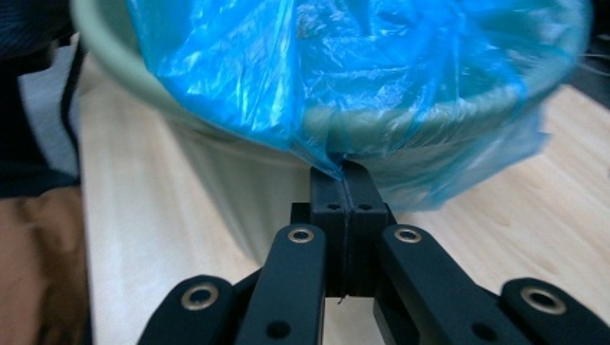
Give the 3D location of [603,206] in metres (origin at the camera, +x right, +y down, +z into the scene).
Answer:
(0.297, 0.033, 0.307)

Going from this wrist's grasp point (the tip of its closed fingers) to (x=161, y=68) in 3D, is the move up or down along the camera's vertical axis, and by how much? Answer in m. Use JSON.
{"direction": "up", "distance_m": 0.039}

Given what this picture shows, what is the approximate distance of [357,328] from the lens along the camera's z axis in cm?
23.3

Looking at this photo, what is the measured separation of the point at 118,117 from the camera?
36.2 cm

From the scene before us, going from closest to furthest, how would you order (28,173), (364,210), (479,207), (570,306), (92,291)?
1. (570,306)
2. (364,210)
3. (92,291)
4. (479,207)
5. (28,173)

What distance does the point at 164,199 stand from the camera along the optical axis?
0.974ft

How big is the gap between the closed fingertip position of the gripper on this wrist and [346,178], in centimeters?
2.0

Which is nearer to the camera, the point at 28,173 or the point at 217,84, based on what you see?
the point at 217,84

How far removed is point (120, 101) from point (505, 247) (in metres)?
0.445

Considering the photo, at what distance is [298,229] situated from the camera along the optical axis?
7.6 cm

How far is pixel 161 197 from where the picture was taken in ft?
0.976

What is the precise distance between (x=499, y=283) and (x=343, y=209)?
248mm

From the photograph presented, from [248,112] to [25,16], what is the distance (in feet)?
1.006

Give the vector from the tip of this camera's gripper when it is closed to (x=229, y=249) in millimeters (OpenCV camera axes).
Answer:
(-73, 57, 156)

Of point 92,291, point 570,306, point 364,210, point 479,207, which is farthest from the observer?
point 479,207

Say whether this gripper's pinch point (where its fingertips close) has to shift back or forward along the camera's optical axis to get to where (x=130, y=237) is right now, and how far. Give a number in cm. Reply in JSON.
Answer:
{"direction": "forward", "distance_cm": 15.9}

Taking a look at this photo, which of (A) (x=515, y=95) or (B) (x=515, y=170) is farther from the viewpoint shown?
(B) (x=515, y=170)

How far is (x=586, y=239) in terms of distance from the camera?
28.5 cm

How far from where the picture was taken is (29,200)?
0.365 m

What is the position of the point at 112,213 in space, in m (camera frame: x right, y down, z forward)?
(-0.176, 0.037, 0.286)

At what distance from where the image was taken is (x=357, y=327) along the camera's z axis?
23.4 cm

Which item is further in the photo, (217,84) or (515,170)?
(515,170)

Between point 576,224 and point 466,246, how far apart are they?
0.115 m

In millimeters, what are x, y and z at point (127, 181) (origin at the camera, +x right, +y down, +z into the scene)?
(-175, 8, 308)

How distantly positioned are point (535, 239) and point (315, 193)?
0.957 ft

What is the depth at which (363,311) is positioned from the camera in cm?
24.1

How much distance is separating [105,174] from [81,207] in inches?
3.48
